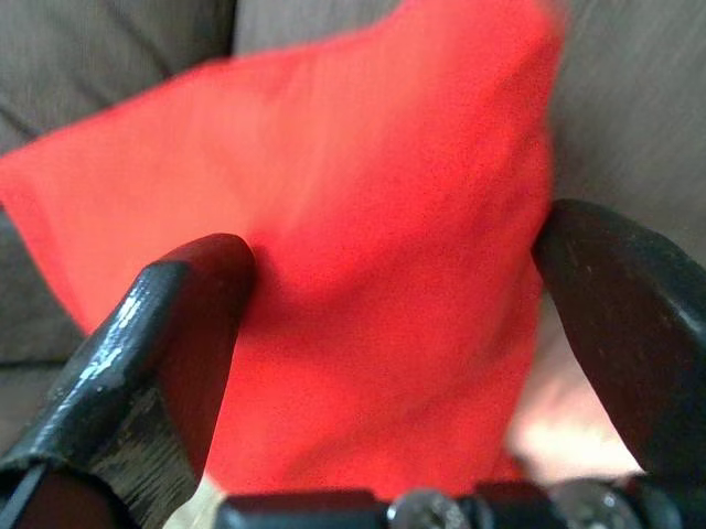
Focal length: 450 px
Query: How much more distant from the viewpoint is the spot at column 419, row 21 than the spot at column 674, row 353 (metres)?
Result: approx. 0.021 m
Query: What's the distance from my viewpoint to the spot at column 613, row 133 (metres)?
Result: approx. 0.103 m
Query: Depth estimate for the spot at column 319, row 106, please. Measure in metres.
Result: approx. 0.097 m
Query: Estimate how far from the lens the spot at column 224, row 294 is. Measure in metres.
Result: approx. 0.080 m
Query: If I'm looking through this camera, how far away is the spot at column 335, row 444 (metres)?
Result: approx. 0.105 m
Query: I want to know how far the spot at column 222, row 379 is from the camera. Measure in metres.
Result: approx. 0.080 m
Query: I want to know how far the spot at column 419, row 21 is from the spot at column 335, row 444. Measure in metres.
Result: approx. 0.091 m
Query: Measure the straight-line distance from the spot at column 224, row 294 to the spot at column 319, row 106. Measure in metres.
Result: approx. 0.046 m
